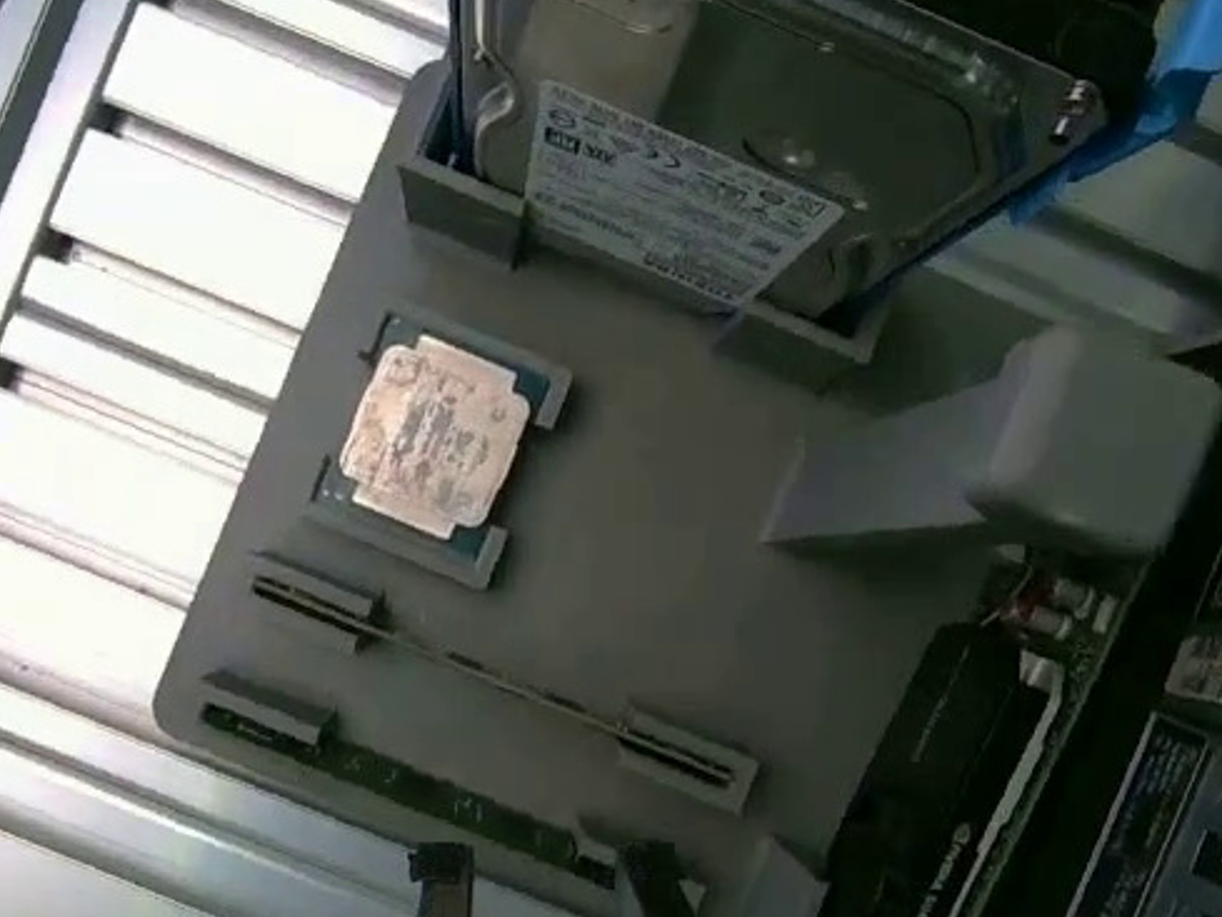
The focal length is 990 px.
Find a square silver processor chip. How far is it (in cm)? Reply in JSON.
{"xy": [441, 413], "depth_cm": 26.5}
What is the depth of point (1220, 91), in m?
0.29
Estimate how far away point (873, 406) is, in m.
0.28
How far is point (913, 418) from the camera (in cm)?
20.9
